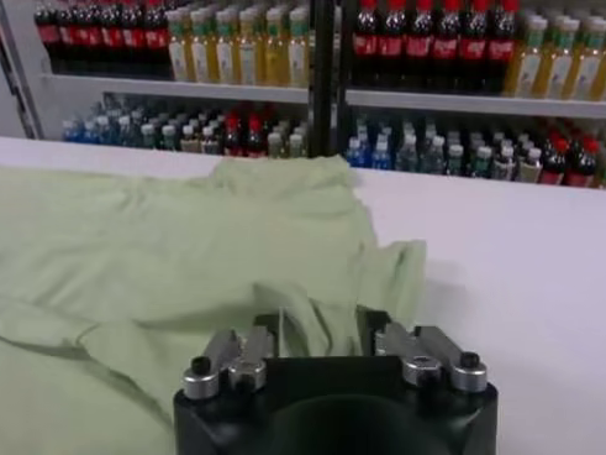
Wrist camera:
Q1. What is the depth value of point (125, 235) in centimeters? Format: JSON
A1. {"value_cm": 39.7}

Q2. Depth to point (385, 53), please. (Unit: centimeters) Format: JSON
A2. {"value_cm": 112.4}

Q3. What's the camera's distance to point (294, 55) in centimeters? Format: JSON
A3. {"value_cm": 116.8}

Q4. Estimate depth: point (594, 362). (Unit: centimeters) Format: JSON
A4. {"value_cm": 26.9}

